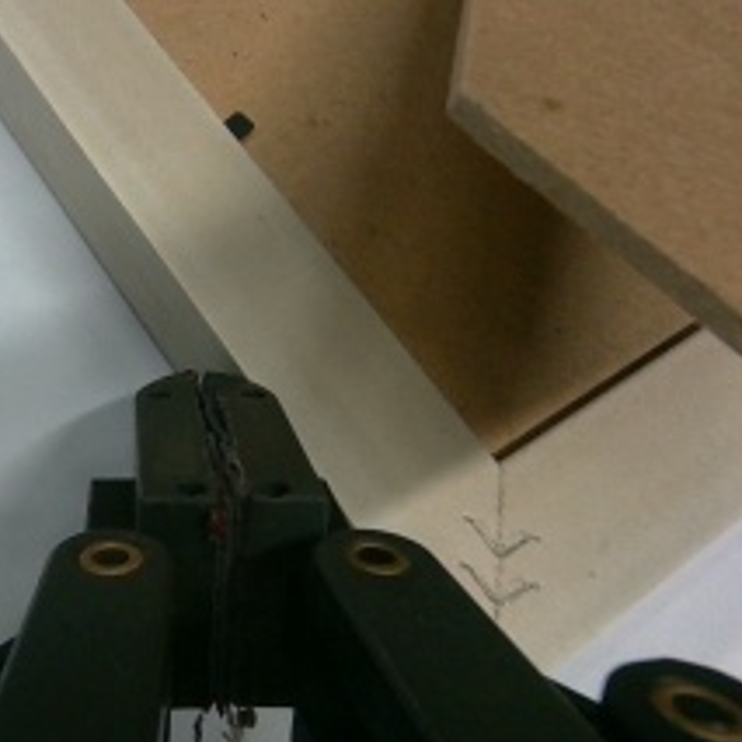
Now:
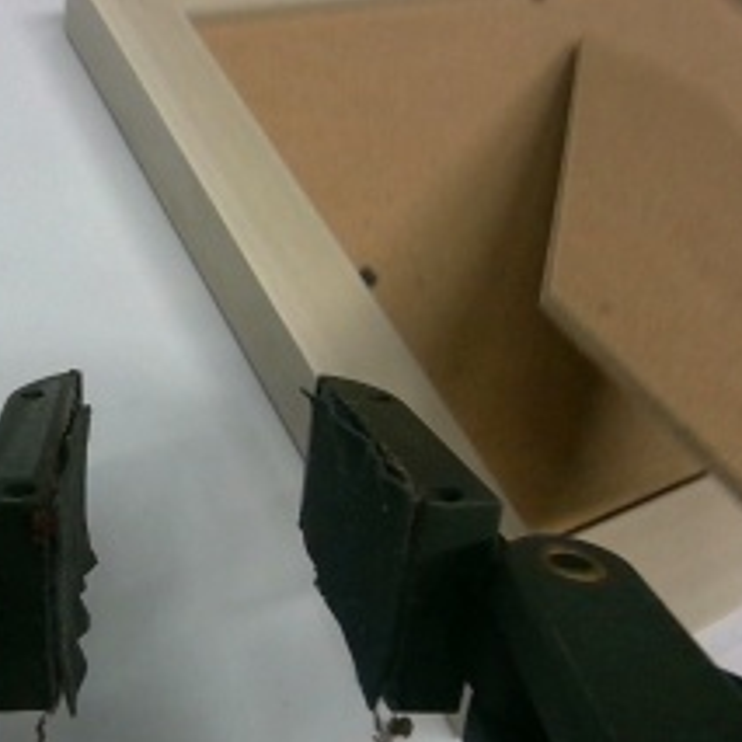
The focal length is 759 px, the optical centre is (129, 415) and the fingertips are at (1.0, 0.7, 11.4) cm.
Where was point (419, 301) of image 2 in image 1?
[312, 150]
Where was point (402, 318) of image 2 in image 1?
[289, 177]
